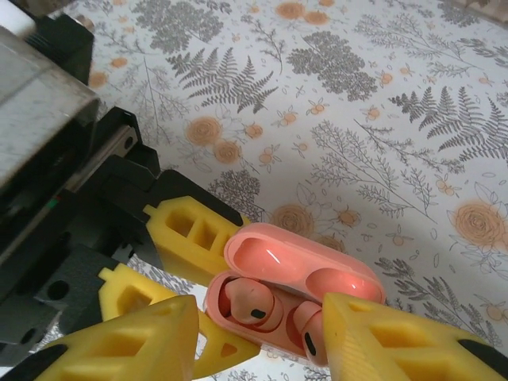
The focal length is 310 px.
> Does the gripper's pointing line miss the seated earbud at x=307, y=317 by more than 1.3 centimetres? Write 1 for yes and 0 for no.
1
> Quick check: is the salmon-pink charging case at x=300, y=269 within 1.1 centimetres of the fingertips on the gripper, as the crow flies? Write 1 for yes and 0 for no.
0
